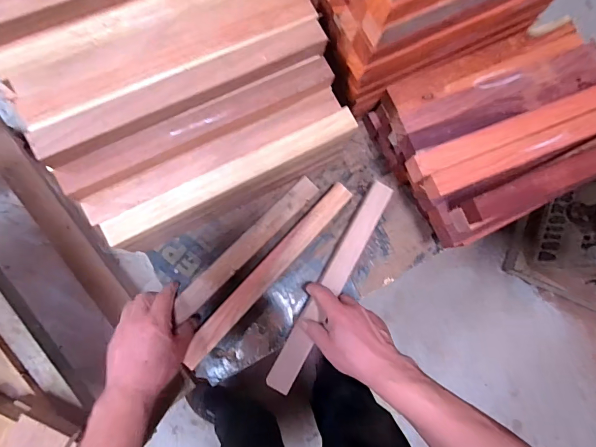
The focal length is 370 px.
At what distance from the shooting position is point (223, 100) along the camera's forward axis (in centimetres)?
42.2

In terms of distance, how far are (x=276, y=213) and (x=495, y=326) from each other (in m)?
1.121

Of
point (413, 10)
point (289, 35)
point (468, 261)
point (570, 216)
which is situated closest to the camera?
point (413, 10)

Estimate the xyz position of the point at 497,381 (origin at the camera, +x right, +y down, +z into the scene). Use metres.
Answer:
(0.686, 0.544, 1.283)

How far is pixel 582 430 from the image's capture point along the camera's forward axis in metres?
1.296

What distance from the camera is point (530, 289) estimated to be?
4.353ft

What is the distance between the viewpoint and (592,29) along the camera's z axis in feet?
5.045

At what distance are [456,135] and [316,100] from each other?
191 mm

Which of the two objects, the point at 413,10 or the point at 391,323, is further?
the point at 391,323

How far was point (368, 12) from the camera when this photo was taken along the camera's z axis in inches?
14.90

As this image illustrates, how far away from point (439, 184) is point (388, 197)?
0.094 m

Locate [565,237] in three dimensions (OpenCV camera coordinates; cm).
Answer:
(88.0, 4.5, 123.1)

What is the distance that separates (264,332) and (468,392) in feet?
3.453

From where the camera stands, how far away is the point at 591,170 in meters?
0.462

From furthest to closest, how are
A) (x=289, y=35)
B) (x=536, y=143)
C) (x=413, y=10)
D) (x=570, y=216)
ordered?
(x=570, y=216) → (x=536, y=143) → (x=289, y=35) → (x=413, y=10)

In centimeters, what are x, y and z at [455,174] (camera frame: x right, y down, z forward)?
(20.3, -6.3, 48.3)

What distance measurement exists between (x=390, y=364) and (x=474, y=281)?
1.040 m

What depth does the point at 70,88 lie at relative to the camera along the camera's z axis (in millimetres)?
376

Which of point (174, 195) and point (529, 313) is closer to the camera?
point (174, 195)

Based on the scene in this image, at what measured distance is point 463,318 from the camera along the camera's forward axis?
1300 mm

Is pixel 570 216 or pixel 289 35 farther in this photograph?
pixel 570 216

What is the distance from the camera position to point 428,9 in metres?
0.385

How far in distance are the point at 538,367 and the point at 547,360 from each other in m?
0.043
